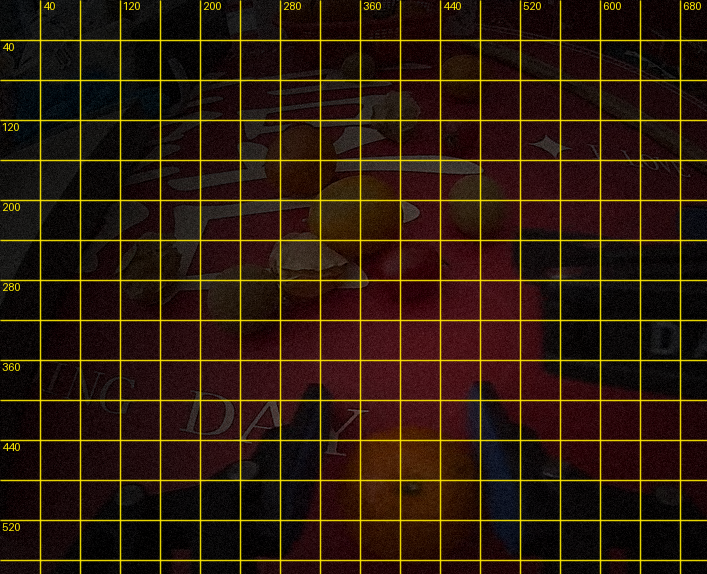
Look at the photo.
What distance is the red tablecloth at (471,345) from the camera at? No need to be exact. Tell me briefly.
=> 14 cm or so.
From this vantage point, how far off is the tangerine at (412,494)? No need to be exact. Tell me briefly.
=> 8 cm.
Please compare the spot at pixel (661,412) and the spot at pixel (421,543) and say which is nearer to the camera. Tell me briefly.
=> It's the spot at pixel (421,543).
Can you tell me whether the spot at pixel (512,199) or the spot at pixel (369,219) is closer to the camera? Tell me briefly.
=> That's the spot at pixel (369,219).
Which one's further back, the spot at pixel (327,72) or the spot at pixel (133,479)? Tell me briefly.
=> The spot at pixel (327,72) lies farther out.
